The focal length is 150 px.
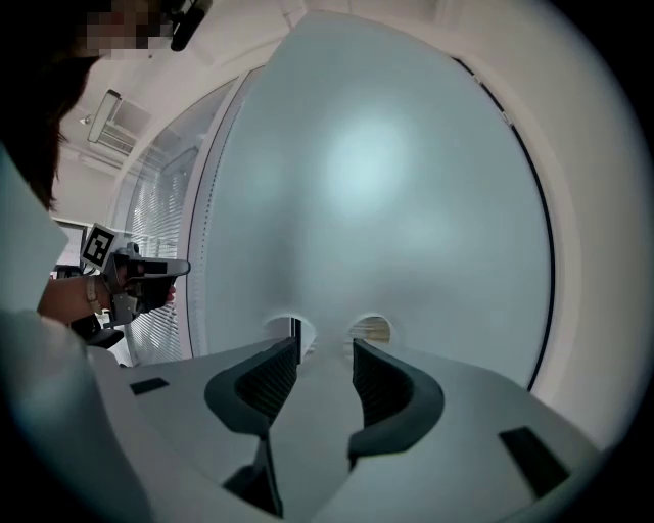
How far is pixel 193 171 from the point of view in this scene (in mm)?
487

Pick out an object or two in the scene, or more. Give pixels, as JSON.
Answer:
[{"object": "door", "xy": [388, 184]}]
